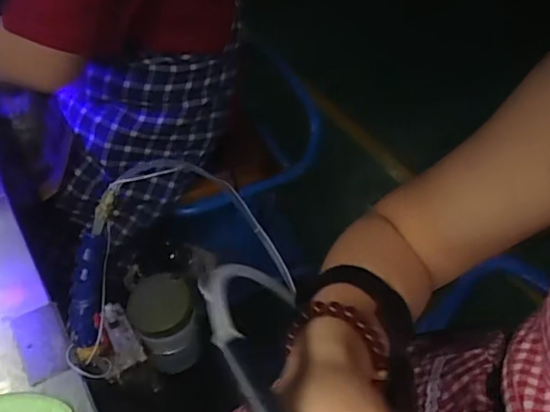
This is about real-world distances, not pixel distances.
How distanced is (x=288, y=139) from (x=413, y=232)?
0.722m

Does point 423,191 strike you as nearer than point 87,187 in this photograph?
Yes

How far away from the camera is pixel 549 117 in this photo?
0.825ft

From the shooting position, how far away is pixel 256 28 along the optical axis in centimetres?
91.7

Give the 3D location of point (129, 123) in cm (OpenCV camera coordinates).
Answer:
(-23.4, -13.3, 84.8)

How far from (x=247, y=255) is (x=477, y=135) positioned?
100.9cm

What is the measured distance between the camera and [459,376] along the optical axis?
40.1 centimetres

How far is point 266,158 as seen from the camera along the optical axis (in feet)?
3.391

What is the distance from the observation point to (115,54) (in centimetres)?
75.8

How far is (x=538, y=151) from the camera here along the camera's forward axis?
261 millimetres

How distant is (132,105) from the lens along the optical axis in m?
0.848

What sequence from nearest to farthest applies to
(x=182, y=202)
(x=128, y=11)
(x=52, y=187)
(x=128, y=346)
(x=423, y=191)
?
(x=423, y=191) → (x=128, y=346) → (x=128, y=11) → (x=52, y=187) → (x=182, y=202)

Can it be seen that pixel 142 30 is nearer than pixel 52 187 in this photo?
Yes

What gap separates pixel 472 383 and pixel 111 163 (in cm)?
68.3

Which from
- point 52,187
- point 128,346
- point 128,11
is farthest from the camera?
point 52,187

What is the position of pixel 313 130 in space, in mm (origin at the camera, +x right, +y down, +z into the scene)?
(80, -157, 1093)

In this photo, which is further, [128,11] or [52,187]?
[52,187]

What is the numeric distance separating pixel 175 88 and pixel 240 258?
0.562 meters

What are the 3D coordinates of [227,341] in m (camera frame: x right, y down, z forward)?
(-0.017, 0.049, 0.190)

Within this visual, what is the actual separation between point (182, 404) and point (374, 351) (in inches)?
18.56

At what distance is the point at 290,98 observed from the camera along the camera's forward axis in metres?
1.030

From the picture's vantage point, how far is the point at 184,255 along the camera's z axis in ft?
4.079

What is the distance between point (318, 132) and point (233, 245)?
1.152ft
